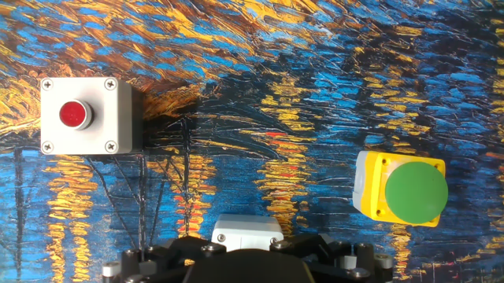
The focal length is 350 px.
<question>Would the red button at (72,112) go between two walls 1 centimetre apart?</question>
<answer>no</answer>
